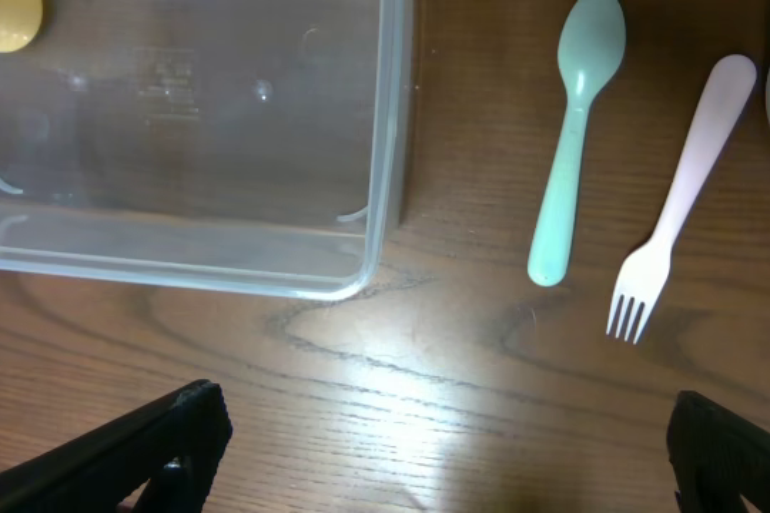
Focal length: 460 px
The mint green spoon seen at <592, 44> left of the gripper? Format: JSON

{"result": false}

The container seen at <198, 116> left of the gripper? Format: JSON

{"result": true}

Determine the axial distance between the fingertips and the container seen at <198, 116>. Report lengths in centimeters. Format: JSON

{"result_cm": 21.2}

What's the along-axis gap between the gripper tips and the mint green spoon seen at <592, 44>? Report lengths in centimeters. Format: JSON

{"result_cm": 19.0}

